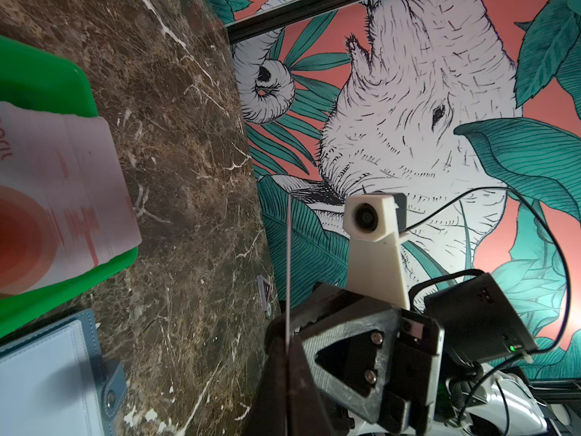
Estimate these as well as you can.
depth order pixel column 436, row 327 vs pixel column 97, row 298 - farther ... pixel column 97, row 298
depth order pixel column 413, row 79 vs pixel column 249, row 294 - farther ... pixel column 413, row 79
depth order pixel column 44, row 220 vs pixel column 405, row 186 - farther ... pixel column 405, row 186
